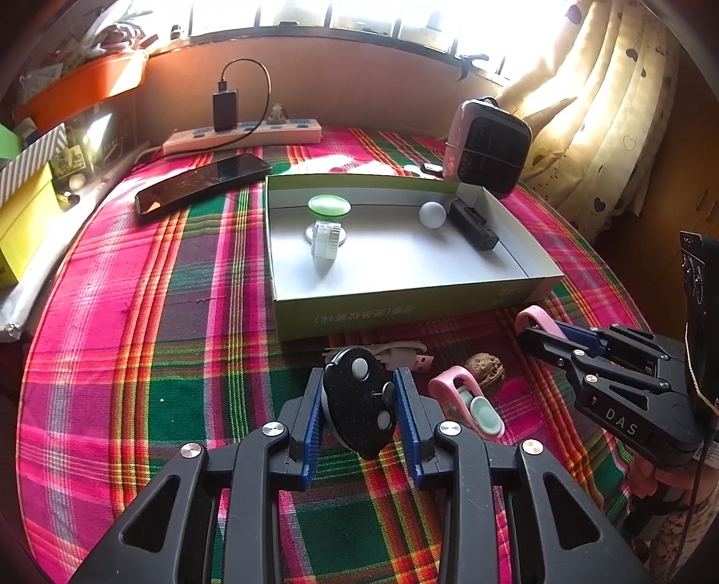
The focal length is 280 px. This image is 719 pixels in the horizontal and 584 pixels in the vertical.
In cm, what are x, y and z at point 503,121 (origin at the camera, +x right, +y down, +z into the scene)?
(18.2, -23.4, 25.9)

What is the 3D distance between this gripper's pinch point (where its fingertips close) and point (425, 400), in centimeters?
4.3

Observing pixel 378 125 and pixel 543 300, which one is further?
pixel 378 125

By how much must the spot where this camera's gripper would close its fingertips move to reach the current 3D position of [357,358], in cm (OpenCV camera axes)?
(0.0, -1.3, -1.9)

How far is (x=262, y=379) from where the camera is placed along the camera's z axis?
14.0 centimetres

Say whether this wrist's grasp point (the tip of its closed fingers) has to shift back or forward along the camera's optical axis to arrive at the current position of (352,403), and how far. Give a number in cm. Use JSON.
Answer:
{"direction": "back", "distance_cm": 3.2}

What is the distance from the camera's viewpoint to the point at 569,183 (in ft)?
1.849

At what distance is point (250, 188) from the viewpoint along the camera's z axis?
0.260 meters

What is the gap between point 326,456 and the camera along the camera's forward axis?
12.1cm

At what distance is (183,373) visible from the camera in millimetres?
132

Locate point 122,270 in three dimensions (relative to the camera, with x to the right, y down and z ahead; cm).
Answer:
(-19.6, -2.9, 16.6)

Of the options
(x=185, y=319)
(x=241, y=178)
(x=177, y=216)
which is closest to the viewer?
(x=185, y=319)

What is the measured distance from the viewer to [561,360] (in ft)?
0.431

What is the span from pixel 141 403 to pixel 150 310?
6.7 centimetres

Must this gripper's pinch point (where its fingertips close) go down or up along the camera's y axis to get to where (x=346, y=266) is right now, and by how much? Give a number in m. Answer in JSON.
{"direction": "up", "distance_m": 0.063}

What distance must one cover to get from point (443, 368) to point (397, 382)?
0.220 ft

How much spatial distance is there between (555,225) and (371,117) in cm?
42.0

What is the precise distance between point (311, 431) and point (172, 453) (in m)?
0.092

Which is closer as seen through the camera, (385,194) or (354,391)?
(354,391)

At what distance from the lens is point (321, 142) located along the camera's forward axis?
0.387 m

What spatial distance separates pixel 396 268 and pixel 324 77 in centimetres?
47.2

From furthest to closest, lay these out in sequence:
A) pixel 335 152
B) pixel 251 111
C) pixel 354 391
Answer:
pixel 251 111
pixel 335 152
pixel 354 391

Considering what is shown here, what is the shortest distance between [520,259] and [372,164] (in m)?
0.230

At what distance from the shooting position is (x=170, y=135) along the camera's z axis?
392 millimetres

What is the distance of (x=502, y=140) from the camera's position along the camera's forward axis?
27.7 cm

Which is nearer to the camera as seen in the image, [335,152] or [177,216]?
[177,216]

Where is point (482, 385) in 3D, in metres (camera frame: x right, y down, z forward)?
(0.068, 0.044, 0.137)
